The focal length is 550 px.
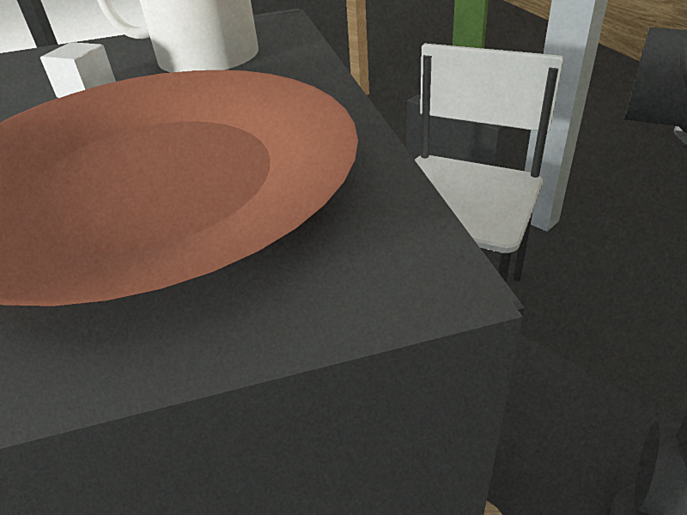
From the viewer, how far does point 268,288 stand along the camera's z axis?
0.255 metres

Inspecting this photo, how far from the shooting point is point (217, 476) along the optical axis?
244 mm

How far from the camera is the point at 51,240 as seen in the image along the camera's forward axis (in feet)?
0.948

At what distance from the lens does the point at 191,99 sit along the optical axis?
1.312 feet

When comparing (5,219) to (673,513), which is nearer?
(5,219)

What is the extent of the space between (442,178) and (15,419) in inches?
68.17

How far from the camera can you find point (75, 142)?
370mm

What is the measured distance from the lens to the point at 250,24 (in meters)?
0.475

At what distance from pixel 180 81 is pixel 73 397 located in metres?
0.271

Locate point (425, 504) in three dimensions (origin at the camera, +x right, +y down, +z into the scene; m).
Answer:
(0.046, 0.139, 0.312)

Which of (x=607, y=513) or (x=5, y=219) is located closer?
(x=5, y=219)

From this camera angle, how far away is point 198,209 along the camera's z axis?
30.2cm

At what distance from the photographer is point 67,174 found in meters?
0.342

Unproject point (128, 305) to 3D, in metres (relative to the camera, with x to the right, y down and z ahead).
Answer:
(-0.098, 0.022, 0.253)

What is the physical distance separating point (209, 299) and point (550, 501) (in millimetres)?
621

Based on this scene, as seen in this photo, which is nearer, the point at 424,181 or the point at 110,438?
the point at 110,438

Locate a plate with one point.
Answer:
[161, 180]

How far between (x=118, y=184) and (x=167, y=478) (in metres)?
0.176

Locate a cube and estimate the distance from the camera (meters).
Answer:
(77, 68), 0.421 meters
